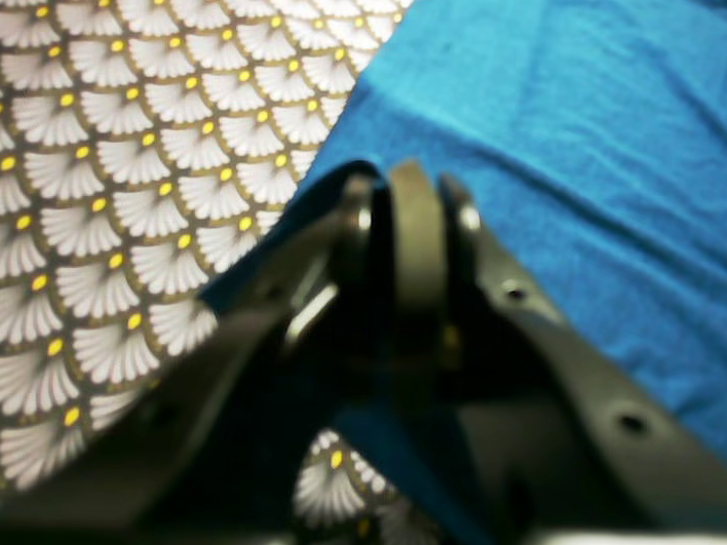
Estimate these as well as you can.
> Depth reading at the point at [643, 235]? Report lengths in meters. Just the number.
0.323
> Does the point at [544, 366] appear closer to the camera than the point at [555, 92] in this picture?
yes
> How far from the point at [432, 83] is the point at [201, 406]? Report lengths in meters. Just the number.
0.294
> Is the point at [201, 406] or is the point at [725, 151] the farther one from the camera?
point at [725, 151]
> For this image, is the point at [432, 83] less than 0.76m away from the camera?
yes
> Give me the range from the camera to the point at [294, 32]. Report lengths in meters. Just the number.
0.315
